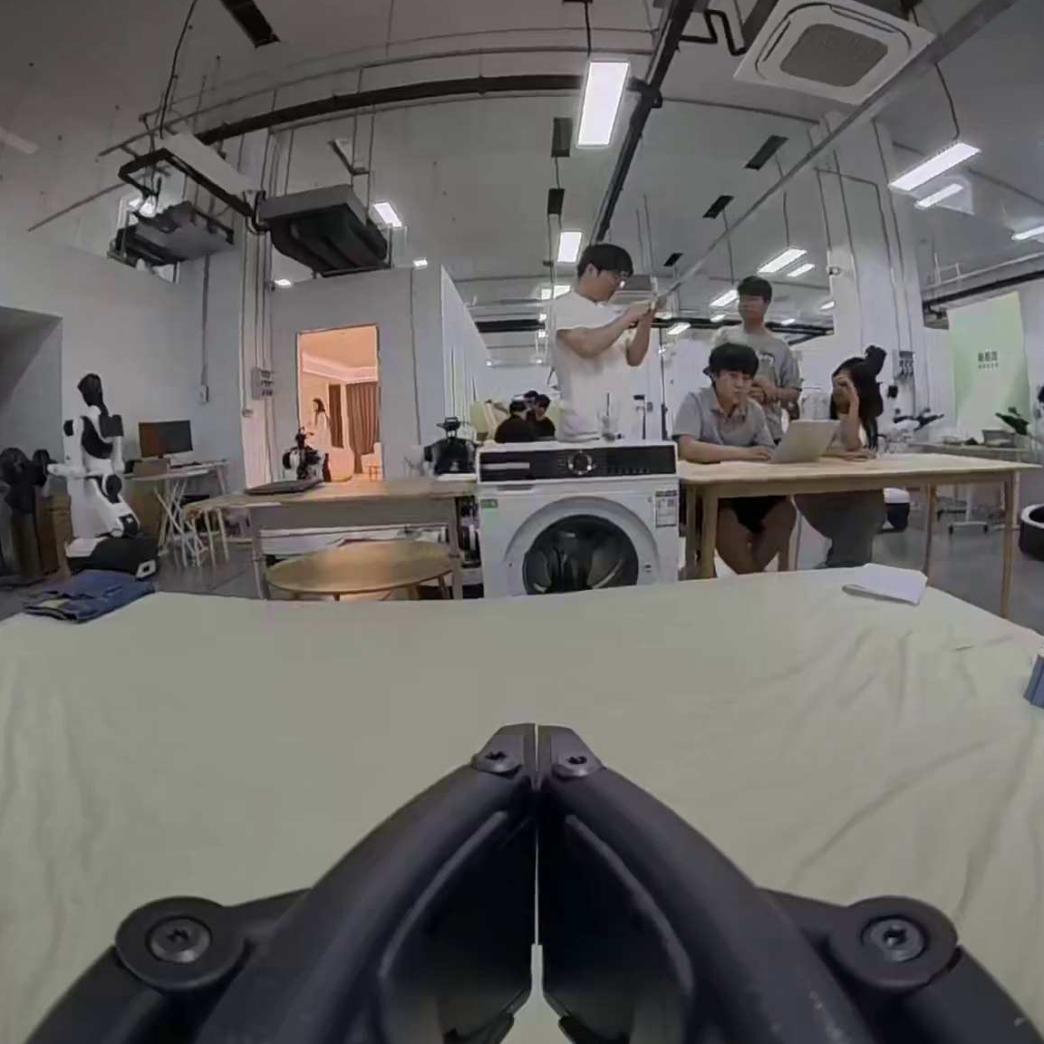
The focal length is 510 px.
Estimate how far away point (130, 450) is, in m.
4.230
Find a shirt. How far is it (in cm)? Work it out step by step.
Position in the image: (593, 384)
Edges: (553, 367), (626, 363)
Size in the image = √((626 - 553)² + (367 - 363)²) = 73 px
Physical size ≈ 30.7 cm
Depth = focal length × physical size / size in the image = 510 × 30.7 / 73 = 214.5 cm
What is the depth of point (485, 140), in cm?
610.9
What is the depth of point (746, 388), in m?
2.146
